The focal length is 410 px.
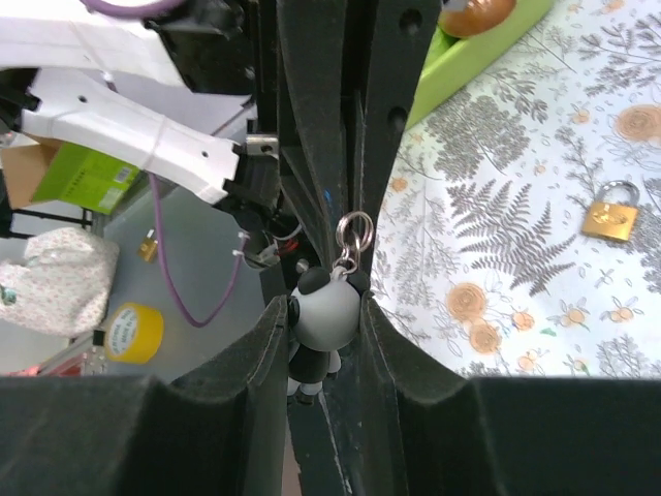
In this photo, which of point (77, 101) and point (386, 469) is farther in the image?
point (77, 101)

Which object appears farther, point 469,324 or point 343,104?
point 469,324

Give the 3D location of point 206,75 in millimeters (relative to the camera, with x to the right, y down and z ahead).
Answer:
(-84, -118, 270)

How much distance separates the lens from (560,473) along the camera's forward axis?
2.9cm

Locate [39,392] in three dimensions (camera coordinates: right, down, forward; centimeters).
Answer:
(-2.4, 1.1, 3.3)

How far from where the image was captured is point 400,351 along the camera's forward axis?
0.299 ft

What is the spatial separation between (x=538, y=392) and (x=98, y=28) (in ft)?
1.046

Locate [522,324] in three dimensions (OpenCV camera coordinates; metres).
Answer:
(0.180, 0.068, 0.381)

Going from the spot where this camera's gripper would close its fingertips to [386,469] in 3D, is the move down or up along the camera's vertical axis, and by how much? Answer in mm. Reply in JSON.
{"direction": "down", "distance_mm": 17}

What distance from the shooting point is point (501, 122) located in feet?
1.525

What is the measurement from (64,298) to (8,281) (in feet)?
0.299

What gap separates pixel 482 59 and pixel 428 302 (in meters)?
0.294

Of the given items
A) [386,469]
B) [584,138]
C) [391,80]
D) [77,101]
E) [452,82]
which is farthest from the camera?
[452,82]

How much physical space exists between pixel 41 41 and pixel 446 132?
0.409m

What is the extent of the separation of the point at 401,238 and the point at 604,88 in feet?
0.853

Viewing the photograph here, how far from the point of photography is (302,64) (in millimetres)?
139

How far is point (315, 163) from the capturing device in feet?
0.511

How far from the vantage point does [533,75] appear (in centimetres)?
46.3

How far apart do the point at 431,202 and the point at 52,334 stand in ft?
2.505

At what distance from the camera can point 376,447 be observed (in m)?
0.082

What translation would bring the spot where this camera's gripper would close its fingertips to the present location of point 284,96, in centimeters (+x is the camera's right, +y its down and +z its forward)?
(-1.8, -8.3, 1.6)

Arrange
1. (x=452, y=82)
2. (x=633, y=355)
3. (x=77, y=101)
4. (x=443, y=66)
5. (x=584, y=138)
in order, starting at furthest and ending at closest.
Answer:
(x=452, y=82) > (x=443, y=66) > (x=584, y=138) > (x=77, y=101) > (x=633, y=355)

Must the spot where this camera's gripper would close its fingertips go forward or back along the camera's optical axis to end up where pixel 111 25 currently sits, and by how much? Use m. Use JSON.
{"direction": "forward", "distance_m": 0.103}

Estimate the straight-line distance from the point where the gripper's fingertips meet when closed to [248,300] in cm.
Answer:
46.0

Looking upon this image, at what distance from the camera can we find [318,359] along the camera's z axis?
14.3 centimetres

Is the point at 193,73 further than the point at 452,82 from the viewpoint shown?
No

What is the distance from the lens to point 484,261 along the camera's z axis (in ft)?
1.379
